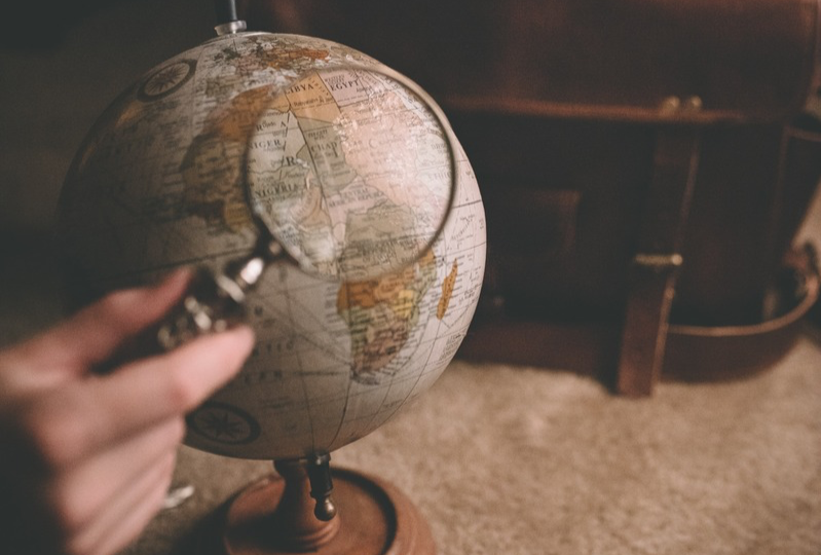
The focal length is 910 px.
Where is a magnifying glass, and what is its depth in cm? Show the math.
Position in the image: (332, 186)
Edge pixels: (163, 346), (426, 94)
Apparent size = √((426 - 163)² + (346 - 94)²) = 364 px
Physical size ≈ 13.9 cm
Distance from the camera = focal length · physical size / apparent size = 910 · 13.9 / 364 = 34.8 cm
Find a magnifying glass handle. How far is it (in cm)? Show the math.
Position in the image: (217, 297)
Edge pixels: (160, 346), (278, 244)
Apparent size = √((278 - 160)² + (346 - 244)²) = 156 px
Physical size ≈ 5.1 cm
Distance from the camera = focal length · physical size / apparent size = 910 · 5.1 / 156 = 29.8 cm
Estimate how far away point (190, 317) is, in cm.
29.1
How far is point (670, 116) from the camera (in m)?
0.567
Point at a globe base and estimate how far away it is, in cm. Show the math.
Position in the image: (340, 534)
Edge pixels: (227, 516), (426, 524)
Apparent size = √((426 - 227)² + (524 - 516)²) = 199 px
Physical size ≈ 10.3 cm
Distance from the camera = focal length · physical size / apparent size = 910 · 10.3 / 199 = 47.1 cm
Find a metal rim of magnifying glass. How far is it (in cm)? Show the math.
Position in the image: (447, 141)
Edge pixels: (272, 250), (443, 110)
Apparent size = √((443 - 272)² + (250 - 110)²) = 221 px
Physical size ≈ 8.6 cm
Distance from the camera = focal length · physical size / apparent size = 910 · 8.6 / 221 = 35.4 cm
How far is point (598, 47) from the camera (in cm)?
56.2
